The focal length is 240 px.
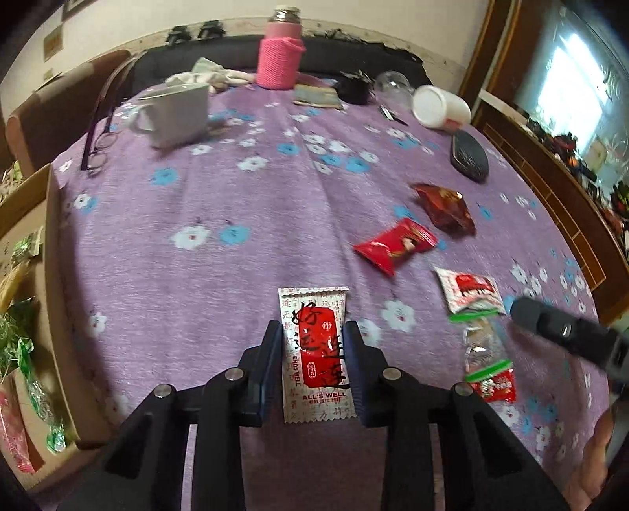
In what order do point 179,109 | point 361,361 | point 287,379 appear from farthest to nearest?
point 179,109 → point 287,379 → point 361,361

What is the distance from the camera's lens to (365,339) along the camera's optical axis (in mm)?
134

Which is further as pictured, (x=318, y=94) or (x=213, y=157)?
(x=318, y=94)

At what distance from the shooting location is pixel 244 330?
0.13 m

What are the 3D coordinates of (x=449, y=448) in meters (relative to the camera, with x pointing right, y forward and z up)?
(0.043, 0.050, -0.058)

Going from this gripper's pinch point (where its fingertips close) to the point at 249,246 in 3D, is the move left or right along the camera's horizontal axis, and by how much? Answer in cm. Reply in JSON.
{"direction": "left", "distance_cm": 4.2}

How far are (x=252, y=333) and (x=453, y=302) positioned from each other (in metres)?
0.13

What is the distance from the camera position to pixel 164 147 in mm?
210

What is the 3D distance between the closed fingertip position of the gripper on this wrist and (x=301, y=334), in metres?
0.01

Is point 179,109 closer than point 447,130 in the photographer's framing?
Yes

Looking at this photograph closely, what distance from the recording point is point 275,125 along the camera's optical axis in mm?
268

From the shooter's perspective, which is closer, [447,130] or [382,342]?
[382,342]

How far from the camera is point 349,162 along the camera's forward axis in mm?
232

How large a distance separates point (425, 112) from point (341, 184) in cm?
32.2

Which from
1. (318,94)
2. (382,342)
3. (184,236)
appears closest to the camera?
(382,342)

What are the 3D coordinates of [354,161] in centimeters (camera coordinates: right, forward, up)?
(4.3, 23.3, 10.7)

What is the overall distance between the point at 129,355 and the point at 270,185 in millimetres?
167

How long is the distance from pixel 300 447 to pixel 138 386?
0.09 m

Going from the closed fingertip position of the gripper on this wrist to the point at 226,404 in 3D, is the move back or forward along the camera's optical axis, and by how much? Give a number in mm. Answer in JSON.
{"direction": "back", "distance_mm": 68}

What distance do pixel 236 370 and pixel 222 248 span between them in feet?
0.31

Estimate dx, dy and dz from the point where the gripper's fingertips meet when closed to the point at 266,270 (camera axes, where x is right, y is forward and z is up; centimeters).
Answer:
(-2.9, 2.1, 3.1)

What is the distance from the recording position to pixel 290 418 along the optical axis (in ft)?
0.34

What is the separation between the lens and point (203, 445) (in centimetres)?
4.4

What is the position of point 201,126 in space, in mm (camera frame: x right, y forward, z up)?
(-126, 221, 157)

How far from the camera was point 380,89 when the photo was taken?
0.39 m

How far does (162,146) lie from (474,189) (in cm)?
39.1

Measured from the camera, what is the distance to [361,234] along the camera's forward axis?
0.590 feet
